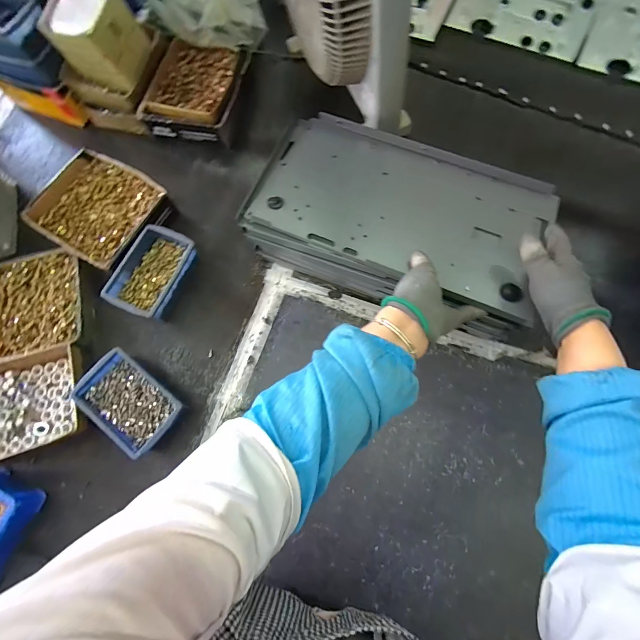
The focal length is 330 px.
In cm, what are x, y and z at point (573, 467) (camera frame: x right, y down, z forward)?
(23.3, 13.6, 30.2)

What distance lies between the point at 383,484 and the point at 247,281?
392 millimetres

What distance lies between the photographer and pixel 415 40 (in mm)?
714

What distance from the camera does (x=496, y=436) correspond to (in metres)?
0.493

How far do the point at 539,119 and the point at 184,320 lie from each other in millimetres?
798

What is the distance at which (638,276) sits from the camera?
1.862 feet

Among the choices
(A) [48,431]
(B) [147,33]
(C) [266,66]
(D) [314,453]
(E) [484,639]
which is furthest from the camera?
(C) [266,66]

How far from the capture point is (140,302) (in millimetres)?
536

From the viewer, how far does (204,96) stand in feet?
2.094

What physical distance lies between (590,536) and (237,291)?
52.8 cm

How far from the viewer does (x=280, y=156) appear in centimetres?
53.4

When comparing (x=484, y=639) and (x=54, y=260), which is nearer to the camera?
(x=484, y=639)

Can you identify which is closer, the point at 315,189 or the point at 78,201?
the point at 315,189

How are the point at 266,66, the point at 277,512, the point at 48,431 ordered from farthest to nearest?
1. the point at 266,66
2. the point at 48,431
3. the point at 277,512

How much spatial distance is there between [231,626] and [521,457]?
44.9cm

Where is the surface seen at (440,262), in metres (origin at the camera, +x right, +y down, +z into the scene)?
(0.166, -0.079, 0.453)

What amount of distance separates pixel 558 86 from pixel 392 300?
2.299ft

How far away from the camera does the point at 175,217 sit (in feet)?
2.022

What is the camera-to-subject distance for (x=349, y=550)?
18.00 inches

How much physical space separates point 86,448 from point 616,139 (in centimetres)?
109.1

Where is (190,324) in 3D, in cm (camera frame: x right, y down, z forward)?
(-21.5, 0.7, 54.8)

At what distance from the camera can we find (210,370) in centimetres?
53.2
